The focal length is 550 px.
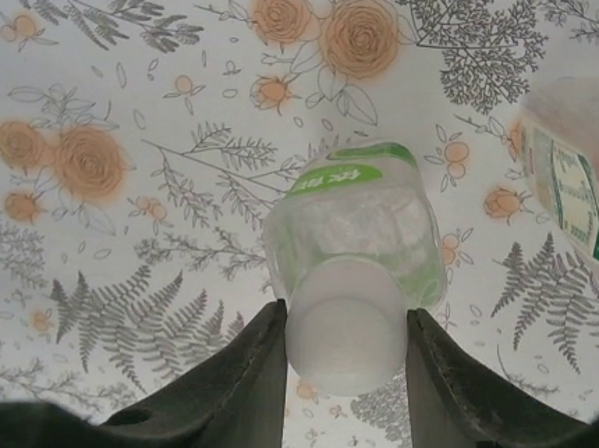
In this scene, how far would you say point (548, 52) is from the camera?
26.5cm

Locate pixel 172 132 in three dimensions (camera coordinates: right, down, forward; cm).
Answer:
(-7.1, -5.1, 31.8)

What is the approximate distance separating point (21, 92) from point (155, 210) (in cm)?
9.7

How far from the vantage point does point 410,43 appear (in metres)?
0.28

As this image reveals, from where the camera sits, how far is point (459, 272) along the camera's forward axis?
31.4cm

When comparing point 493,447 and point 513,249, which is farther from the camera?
point 513,249

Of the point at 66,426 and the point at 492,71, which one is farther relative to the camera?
the point at 492,71

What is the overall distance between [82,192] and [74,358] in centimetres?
12.3

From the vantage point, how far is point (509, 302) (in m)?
0.32

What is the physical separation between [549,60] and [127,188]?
24.5cm

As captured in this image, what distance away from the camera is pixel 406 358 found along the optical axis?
13.8 cm

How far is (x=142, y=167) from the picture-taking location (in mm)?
329

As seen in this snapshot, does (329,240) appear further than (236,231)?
No

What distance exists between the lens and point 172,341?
0.37m

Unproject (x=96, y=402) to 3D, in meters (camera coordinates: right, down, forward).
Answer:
(-0.144, 0.128, 0.400)

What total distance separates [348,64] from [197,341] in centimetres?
20.1

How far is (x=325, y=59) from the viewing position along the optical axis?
288 millimetres

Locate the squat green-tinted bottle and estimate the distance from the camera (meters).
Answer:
[355, 230], 0.163 meters
